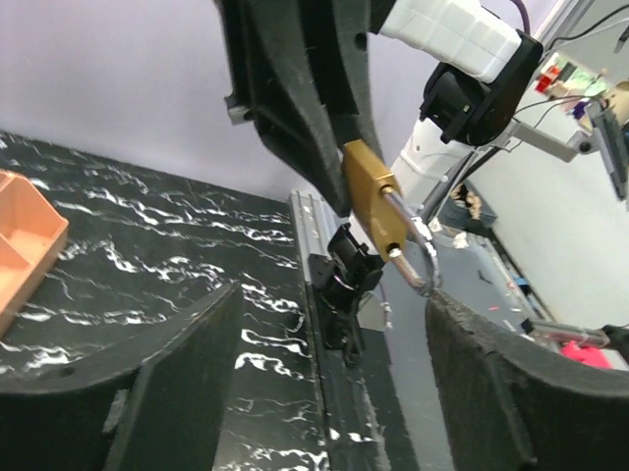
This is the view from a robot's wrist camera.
<question>In this picture, how far from the camera is point (493, 261)?
(A) 1.063 meters (B) 1.635 meters</question>
<answer>A</answer>
<question>how far is it point (611, 367) to point (15, 191)
(A) 2.116 meters (B) 1.146 meters</question>
<answer>B</answer>
<question>Tell me whether point (265, 202) is closer to the camera than point (392, 207).
(A) Yes (B) No</question>
<answer>B</answer>
<question>Which of the two, point (247, 144) or point (100, 329), is further from the camera?
(A) point (100, 329) (B) point (247, 144)</question>
<answer>B</answer>
<question>what is distance of point (611, 367) to the camera
(A) 0.905 meters (B) 0.434 meters</question>
<answer>A</answer>
<question>What's the depth of point (15, 191) in this frame?
(A) 0.522 meters (B) 0.302 meters (C) 0.175 meters (D) 0.902 meters</question>
<answer>A</answer>
<question>How far is it from point (493, 261) over to point (247, 144)?
(A) 0.680 meters (B) 0.312 meters</question>
<answer>A</answer>
<question>Quick check: how far is point (100, 329) from point (392, 207)?
(A) 0.108 meters (B) 0.222 meters (C) 0.456 meters (D) 0.937 meters</question>
<answer>C</answer>
